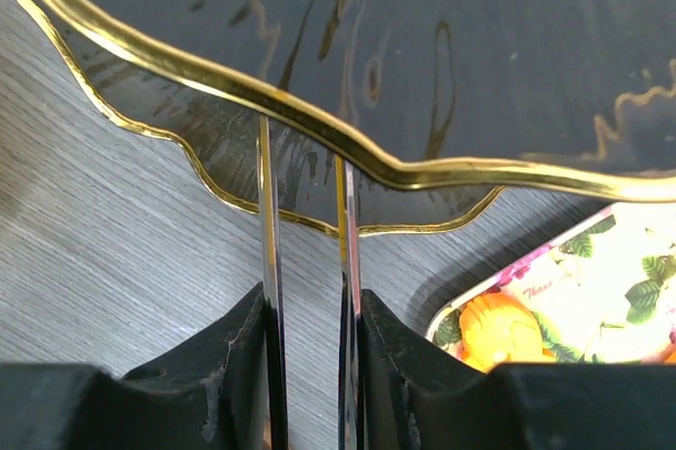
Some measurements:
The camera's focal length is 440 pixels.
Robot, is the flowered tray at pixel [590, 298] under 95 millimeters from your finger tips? No.
